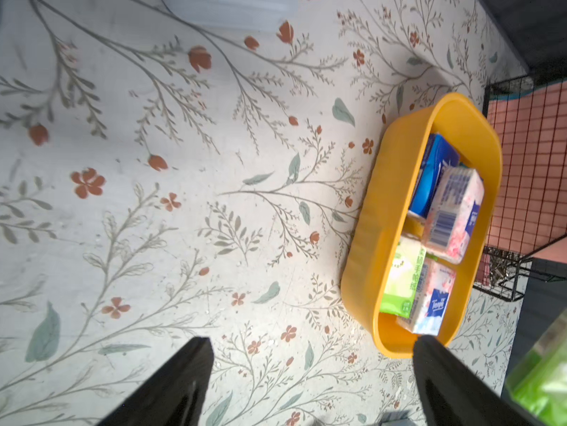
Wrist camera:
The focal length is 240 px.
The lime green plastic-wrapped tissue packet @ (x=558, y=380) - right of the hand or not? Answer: Yes.
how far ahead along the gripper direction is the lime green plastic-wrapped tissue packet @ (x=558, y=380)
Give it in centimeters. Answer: ~3.5 centimeters.
